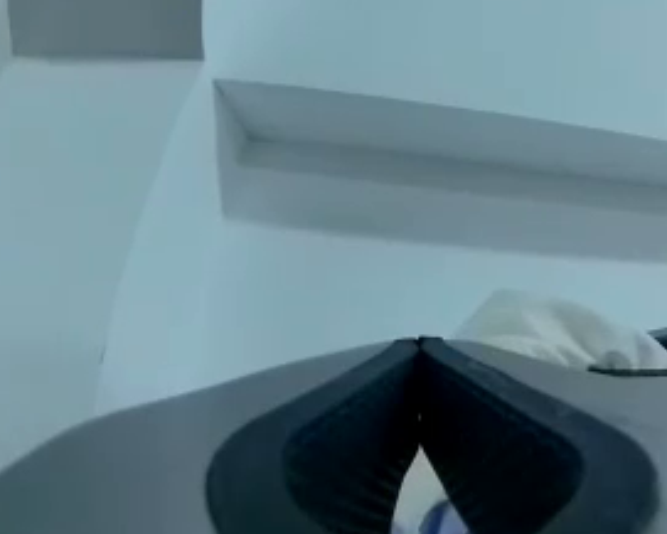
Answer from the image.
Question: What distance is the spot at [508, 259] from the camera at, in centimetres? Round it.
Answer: 54

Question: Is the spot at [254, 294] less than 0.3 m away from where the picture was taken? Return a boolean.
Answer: False

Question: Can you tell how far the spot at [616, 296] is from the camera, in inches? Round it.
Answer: 20

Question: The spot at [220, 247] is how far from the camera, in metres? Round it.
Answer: 0.59

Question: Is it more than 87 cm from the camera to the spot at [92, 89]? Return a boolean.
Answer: False

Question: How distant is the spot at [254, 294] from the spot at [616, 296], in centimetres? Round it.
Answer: 57

